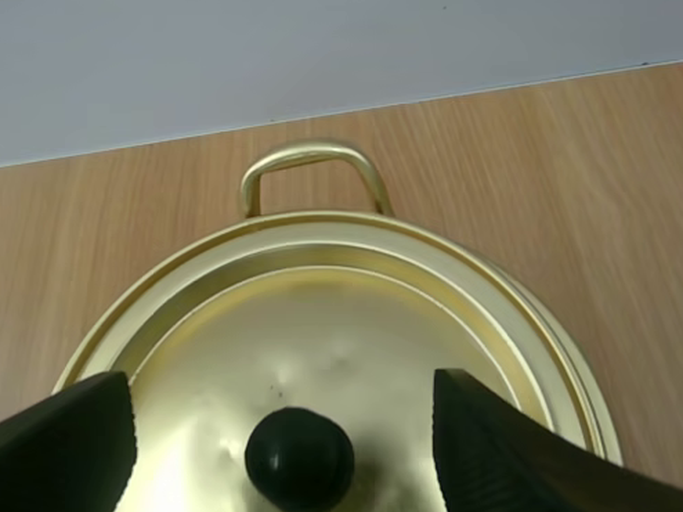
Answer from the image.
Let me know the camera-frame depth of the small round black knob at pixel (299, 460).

It's about 13.6 cm away.

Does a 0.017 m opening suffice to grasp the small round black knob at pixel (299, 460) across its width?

No

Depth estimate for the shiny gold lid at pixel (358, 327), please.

Somewhere near 17.6 cm.

